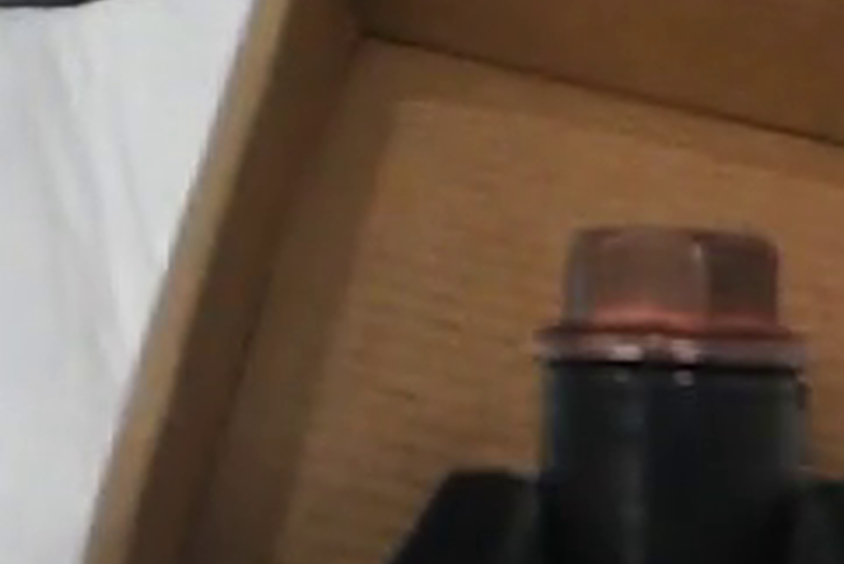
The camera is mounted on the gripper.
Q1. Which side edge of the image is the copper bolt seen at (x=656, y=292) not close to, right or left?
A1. Left.

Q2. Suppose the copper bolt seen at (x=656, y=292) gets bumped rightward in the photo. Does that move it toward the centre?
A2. No.

